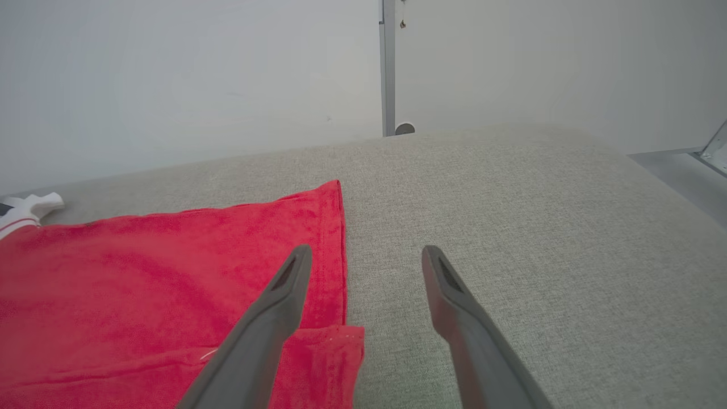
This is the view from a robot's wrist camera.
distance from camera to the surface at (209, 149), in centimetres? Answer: It's roughly 52.7 cm from the lens.
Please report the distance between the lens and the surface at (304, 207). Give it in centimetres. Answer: Depth: 24.0 cm.
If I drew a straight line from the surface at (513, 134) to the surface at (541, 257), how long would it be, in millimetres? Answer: Straight line: 197 mm.
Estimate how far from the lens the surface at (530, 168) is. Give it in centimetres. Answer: About 27.9 cm from the camera.
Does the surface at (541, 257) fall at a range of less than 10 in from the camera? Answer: yes
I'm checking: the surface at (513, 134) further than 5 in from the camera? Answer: yes
